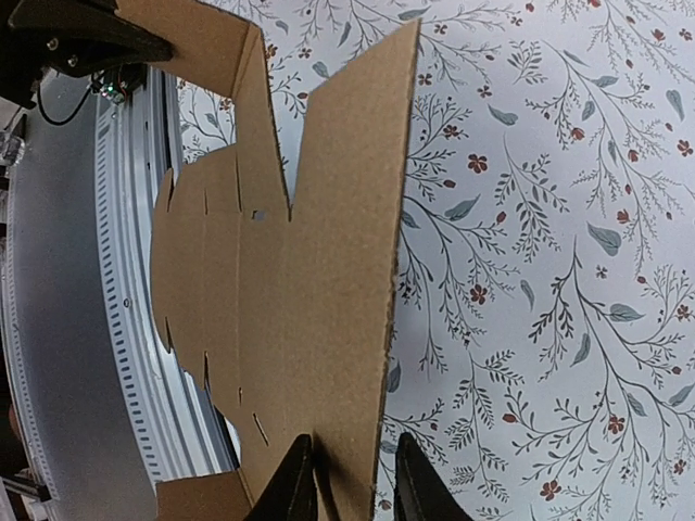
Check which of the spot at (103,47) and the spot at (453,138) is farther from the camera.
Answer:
the spot at (453,138)
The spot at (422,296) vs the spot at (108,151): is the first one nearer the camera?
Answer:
yes
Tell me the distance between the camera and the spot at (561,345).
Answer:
approx. 246 mm
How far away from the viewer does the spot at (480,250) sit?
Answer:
approx. 274 mm
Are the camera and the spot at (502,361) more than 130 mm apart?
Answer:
yes
